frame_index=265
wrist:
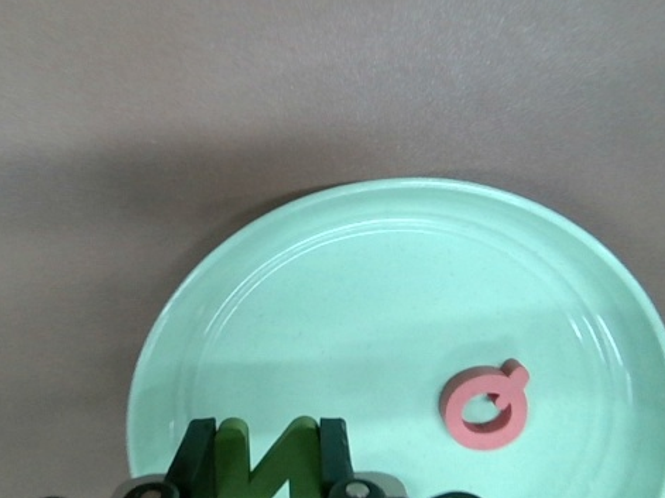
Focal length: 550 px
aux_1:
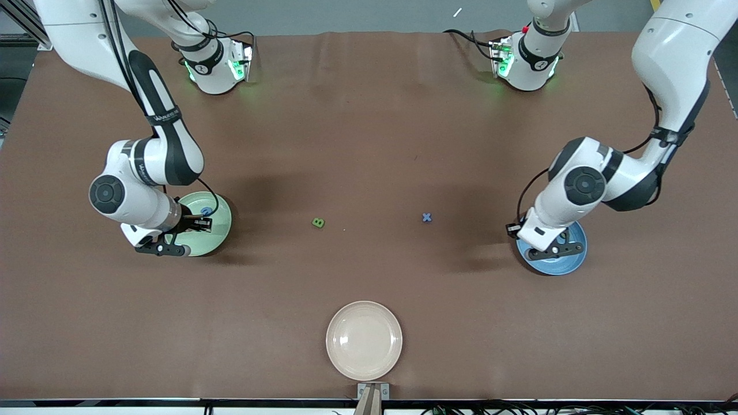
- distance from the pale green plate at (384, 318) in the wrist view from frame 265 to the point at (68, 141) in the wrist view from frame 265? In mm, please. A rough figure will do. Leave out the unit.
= 134
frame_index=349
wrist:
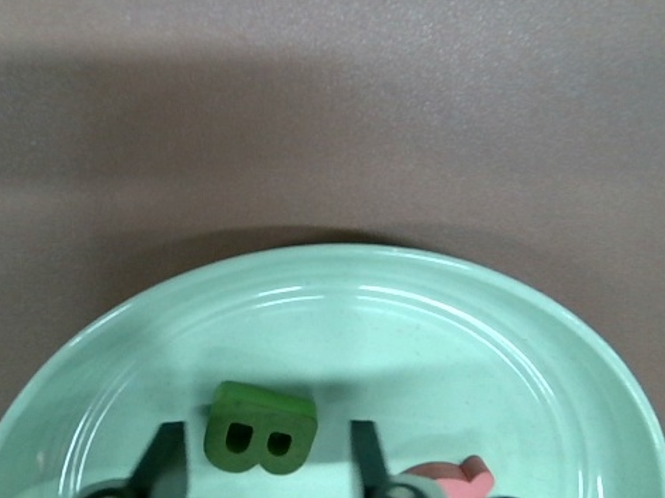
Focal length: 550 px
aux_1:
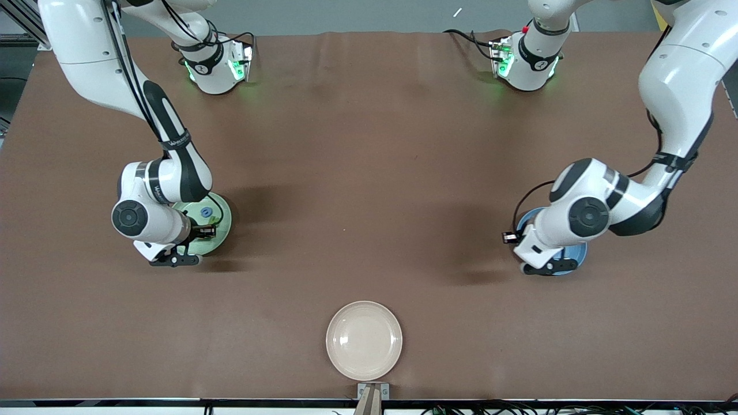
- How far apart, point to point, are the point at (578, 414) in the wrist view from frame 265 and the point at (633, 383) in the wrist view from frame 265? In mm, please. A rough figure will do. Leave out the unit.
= 24
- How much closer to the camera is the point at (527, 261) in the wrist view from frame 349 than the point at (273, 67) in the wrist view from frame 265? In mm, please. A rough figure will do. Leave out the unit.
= 31
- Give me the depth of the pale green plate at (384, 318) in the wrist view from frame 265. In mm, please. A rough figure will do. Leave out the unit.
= 208
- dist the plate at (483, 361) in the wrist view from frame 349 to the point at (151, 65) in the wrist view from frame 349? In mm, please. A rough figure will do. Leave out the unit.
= 122
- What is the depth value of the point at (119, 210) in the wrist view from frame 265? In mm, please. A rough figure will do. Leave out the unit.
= 201
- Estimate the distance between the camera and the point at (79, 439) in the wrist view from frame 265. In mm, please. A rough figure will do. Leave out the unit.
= 222
